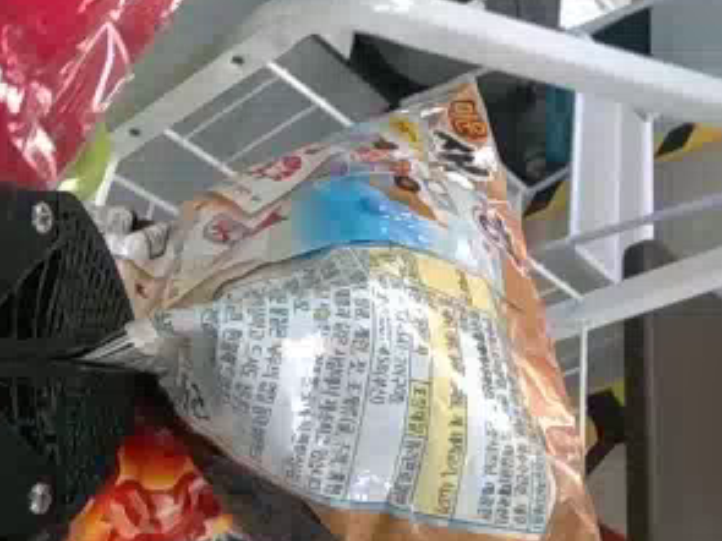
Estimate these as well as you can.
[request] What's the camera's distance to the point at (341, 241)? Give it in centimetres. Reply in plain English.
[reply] Seen from the camera, the point at (341, 241) lies at a depth of 19.4 cm.
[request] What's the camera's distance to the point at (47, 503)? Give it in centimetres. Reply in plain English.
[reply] Seen from the camera, the point at (47, 503) lies at a depth of 15.9 cm.
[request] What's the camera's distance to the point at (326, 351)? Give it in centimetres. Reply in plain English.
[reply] Seen from the camera, the point at (326, 351) lies at a depth of 17.4 cm.
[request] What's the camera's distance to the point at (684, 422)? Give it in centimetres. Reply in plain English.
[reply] Seen from the camera, the point at (684, 422) lies at a depth of 117.9 cm.
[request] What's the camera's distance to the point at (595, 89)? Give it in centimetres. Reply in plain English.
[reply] Seen from the camera, the point at (595, 89) lies at a depth of 39.1 cm.
